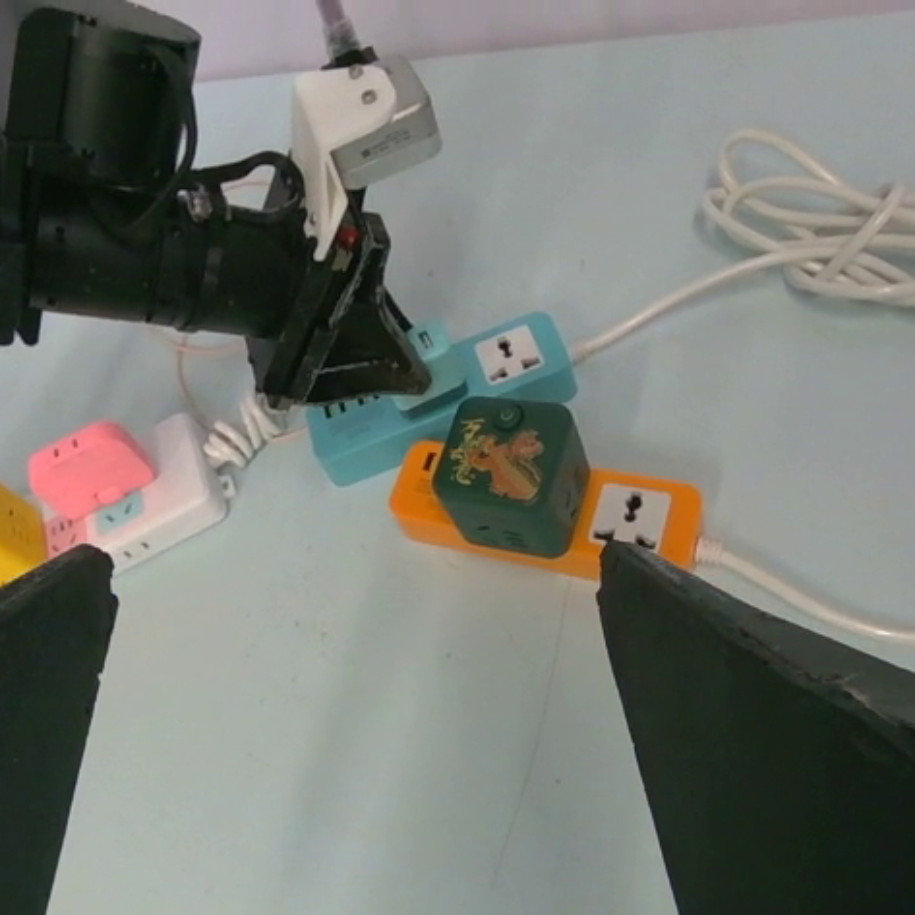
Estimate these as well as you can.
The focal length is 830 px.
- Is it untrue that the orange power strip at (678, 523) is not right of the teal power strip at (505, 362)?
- yes
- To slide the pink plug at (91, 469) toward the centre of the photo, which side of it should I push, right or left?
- left
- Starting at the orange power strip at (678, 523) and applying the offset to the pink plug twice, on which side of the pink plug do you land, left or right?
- left
